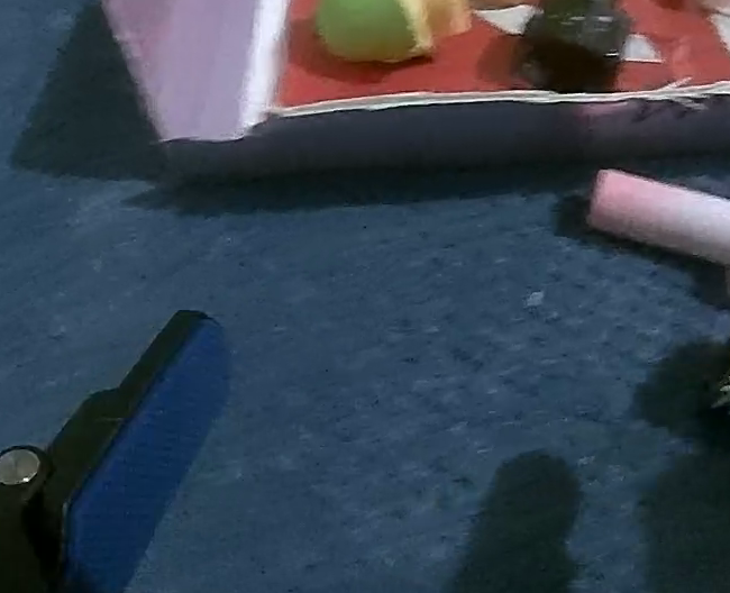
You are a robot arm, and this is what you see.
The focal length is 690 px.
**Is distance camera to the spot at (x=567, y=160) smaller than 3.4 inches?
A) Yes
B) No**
B) No

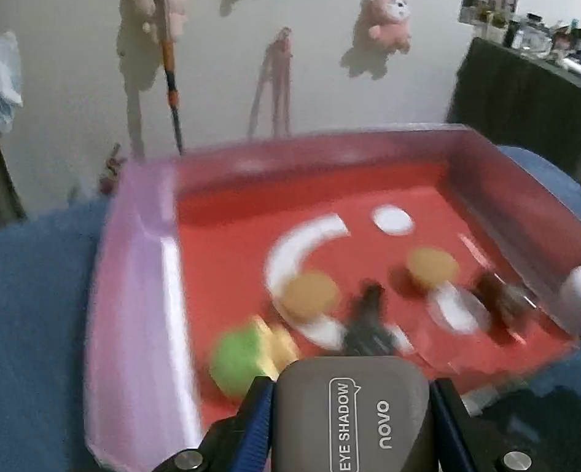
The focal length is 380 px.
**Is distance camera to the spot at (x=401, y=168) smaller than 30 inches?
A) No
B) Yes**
B) Yes

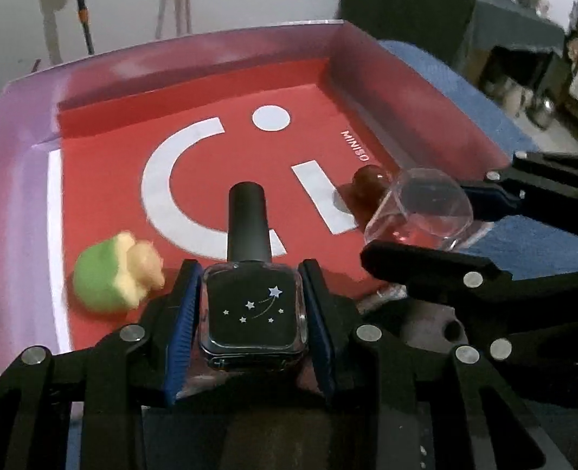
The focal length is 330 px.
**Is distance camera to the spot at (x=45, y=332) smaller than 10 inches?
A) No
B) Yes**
B) Yes

